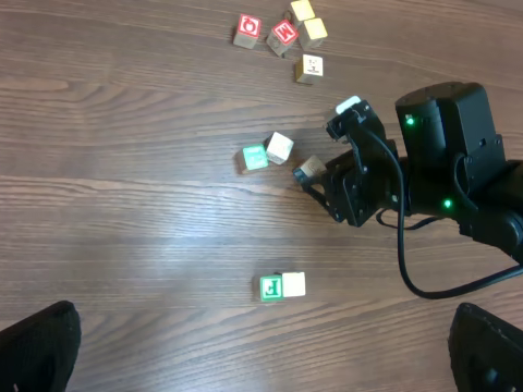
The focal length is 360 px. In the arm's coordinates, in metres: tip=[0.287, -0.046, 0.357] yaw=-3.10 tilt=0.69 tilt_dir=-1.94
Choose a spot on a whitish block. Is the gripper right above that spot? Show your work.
Whitish block: at (278, 148)
Where the gripper would land: (167, 269)
Gap right in the image ≈ 0.134 m
Gap up in the image ≈ 0.160 m
Image right, in the arm's axes = (cos(yaw), sin(yaw)) = (cos(-3.10), sin(-3.10)) = (-0.999, -0.042)
Image up, in the arm's axes = (-sin(yaw), cos(yaw)) = (0.042, -0.999)
Move = gap right · image right + gap up · image up = 0.134 · (-0.999, -0.042) + 0.160 · (0.042, -0.999) = (-0.127, -0.165) m
New position = tip + move = (0.287, -0.046) + (-0.127, -0.165) = (0.160, -0.211) m
Distance to move = √((-0.127)² + (-0.165)²) = 0.208 m
Lined up (within 0.02 m)? 0.208 ≥ 0.02, so no
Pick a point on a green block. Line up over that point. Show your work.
Green block: at (271, 282)
Where the gripper would land: (167, 269)
Gap right in the image ≈ 0.126 m
Gap up in the image ≈ -0.015 m
Image right, in the arm's axes = (cos(yaw), sin(yaw)) = (cos(-3.10), sin(-3.10)) = (-0.999, -0.042)
Image up, in the arm's axes = (-sin(yaw), cos(yaw)) = (0.042, -0.999)
Move = gap right · image right + gap up · image up = 0.126 · (-0.999, -0.042) + (-0.015) · (0.042, -0.999) = (-0.127, 0.010) m
New position = tip + move = (0.287, -0.046) + (-0.127, 0.010) = (0.160, -0.036) m
Distance to move = √((-0.127)² + 0.010²) = 0.127 m
Lined up before the move (within 0.02 m)? 0.127 ≥ 0.02, so no
